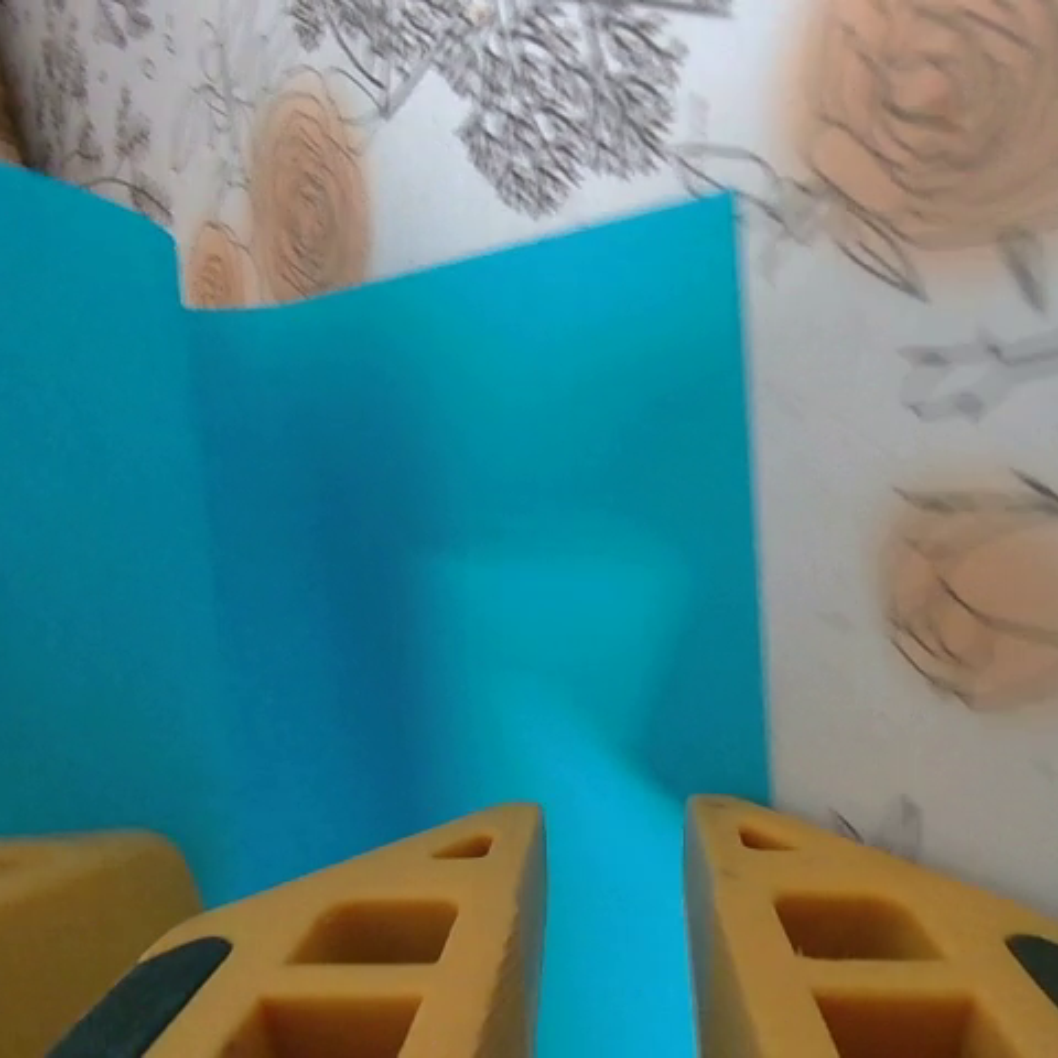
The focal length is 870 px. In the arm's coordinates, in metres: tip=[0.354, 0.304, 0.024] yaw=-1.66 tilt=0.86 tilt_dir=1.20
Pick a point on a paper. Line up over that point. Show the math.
Paper: pixel (411, 554)
Spot straight below the gripper: (657, 821)
Error right in the picture ≈ -0.044 m
Error up in the picture ≈ 0.023 m
Picture right, in the arm's axes = (cos(yaw), sin(yaw)) = (cos(-1.66), sin(-1.66)) = (-0.089, -0.996)
Picture up, in the arm's axes = (-sin(yaw), cos(yaw)) = (0.996, -0.089)
Move = error right * picture right + error up * picture up = -0.044 * (-0.089, -0.996) + 0.023 * (0.996, -0.089) = (0.027, 0.042) m
New position = tip + move = (0.354, 0.304) + (0.027, 0.042) = (0.381, 0.346) m
Length of the move = sqrt(0.027^2 + 0.042^2) = 0.050 m
Lined up before moving (within 0.02 m)? 0.050 >= 0.02, so no
